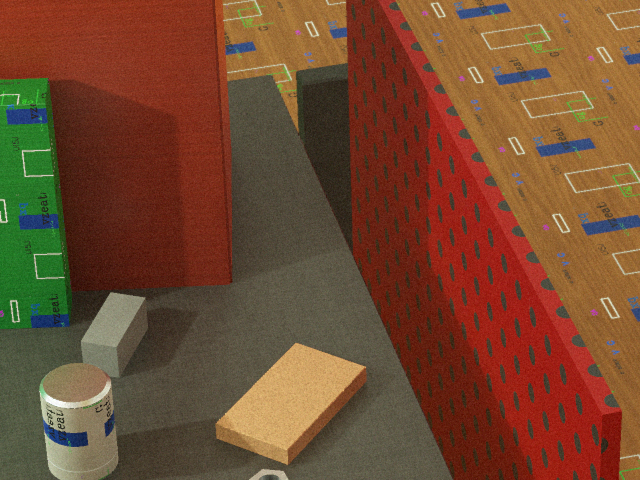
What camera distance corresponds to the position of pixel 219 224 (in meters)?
2.922

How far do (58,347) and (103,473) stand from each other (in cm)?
24.3

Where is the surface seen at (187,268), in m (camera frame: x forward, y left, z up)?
(2.956, 0.153, -0.033)

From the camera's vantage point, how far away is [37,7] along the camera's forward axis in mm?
2752

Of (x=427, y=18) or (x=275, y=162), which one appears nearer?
(x=275, y=162)

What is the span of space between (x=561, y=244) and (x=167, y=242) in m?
1.645

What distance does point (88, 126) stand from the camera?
2841mm

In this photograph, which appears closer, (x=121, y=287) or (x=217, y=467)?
(x=217, y=467)

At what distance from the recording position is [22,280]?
9.430ft

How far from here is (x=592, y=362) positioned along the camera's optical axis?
8.330 ft

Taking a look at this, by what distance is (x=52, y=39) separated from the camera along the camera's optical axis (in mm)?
2776

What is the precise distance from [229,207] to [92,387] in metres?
0.417

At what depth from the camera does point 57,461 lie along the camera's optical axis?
8.770 ft

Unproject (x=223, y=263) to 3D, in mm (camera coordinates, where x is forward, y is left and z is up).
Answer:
(2953, 111, -27)

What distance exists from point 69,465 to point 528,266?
20.51 inches

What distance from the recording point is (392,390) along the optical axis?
280.0cm

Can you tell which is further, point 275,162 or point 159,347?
point 275,162
